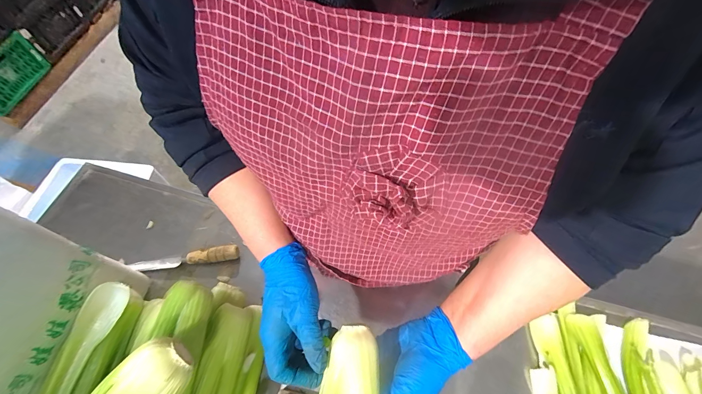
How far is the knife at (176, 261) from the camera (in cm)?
54.1
